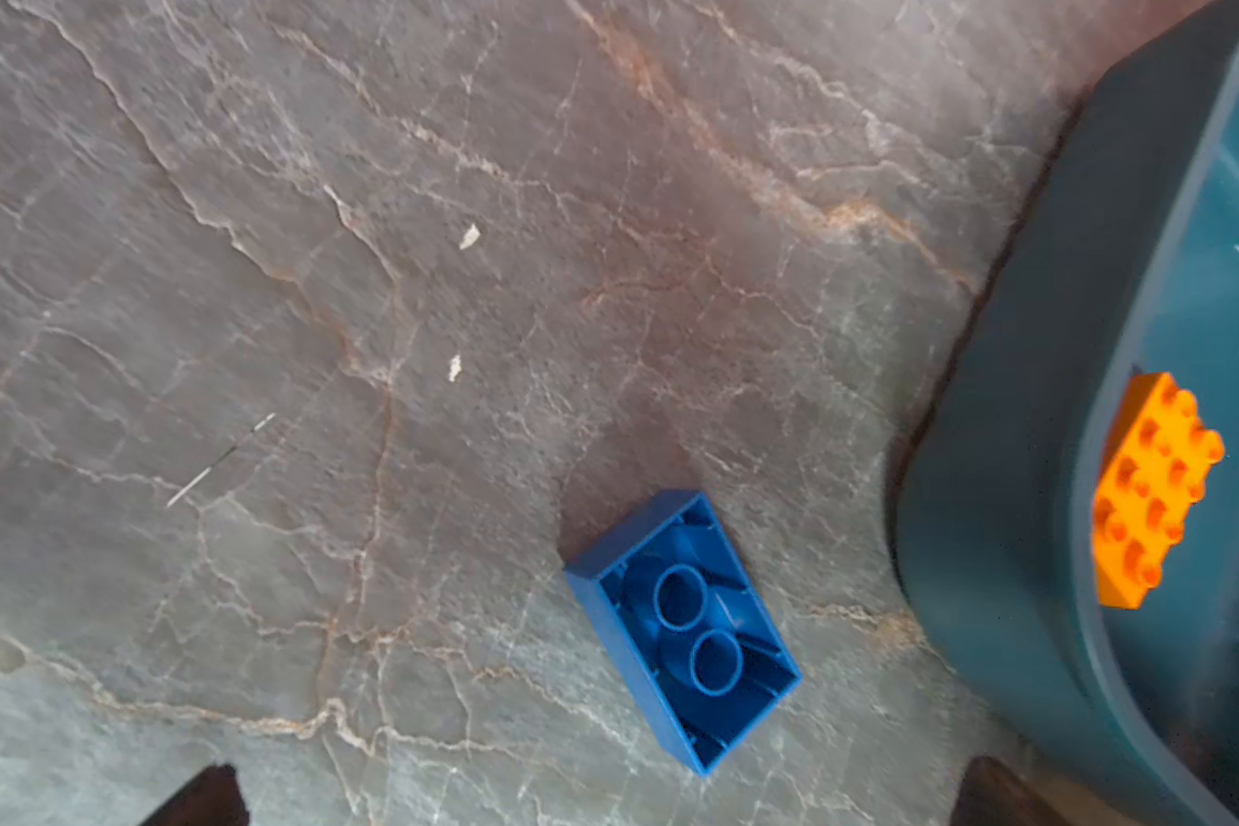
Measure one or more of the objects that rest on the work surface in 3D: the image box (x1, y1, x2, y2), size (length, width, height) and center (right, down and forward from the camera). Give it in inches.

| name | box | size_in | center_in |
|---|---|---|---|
| blue toy brick | [565, 490, 801, 776] | [2.2, 1.4, 0.9] | [0.5, 1.8, 6.7] |

